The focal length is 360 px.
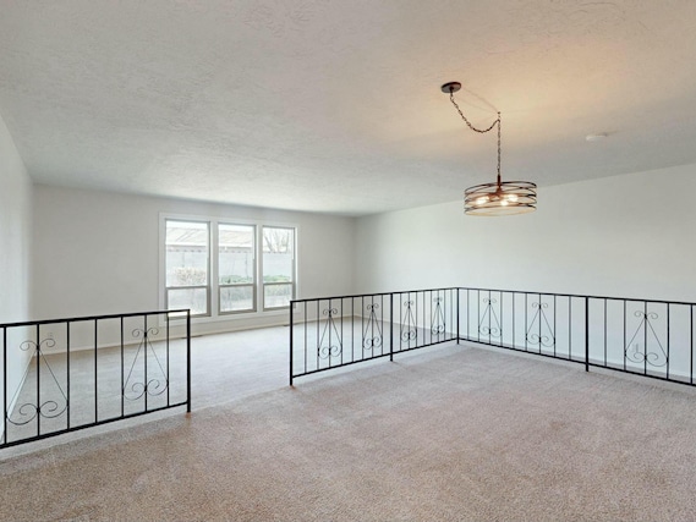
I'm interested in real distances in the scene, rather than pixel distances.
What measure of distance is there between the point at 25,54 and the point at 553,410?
15.0ft

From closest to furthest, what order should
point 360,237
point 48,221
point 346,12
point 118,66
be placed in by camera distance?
point 346,12 < point 118,66 < point 48,221 < point 360,237

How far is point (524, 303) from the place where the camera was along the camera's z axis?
592 centimetres

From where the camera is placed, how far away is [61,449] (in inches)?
96.7

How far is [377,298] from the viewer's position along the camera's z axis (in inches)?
332

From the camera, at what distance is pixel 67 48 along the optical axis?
1900 millimetres

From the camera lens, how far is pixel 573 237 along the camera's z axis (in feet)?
17.6

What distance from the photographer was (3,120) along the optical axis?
110 inches

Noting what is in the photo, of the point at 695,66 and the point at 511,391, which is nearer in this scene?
the point at 695,66

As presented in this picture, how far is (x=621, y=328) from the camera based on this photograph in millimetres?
4987

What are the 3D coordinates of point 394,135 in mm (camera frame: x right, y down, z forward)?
(413, -1138, 3285)

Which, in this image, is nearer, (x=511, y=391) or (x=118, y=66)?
(x=118, y=66)

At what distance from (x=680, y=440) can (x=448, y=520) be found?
2084mm

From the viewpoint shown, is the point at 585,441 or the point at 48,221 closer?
the point at 585,441

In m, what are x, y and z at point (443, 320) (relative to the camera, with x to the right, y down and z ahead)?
(1.78, 1.13, 6.91)

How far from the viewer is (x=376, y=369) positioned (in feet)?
14.4

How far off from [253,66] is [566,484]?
10.1 ft

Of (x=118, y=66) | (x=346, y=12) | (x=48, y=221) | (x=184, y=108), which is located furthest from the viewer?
(x=48, y=221)

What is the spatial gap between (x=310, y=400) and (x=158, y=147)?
2882 mm

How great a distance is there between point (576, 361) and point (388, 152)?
3.38 m

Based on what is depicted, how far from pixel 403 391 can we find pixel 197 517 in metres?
2.27

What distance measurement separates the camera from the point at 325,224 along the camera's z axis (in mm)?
8383

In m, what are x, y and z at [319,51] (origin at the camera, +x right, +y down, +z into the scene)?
(-0.16, -1.15, 1.98)
